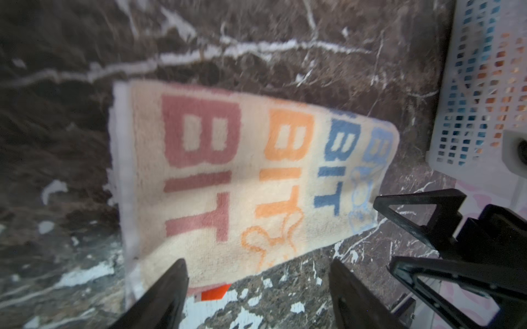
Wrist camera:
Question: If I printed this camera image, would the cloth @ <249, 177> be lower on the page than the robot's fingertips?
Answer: Nope.

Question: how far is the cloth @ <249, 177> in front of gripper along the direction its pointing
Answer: It's 0.052 m.

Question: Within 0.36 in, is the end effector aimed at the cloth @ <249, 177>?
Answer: Nope

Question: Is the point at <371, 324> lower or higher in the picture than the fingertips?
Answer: The point at <371, 324> is lower in the picture.

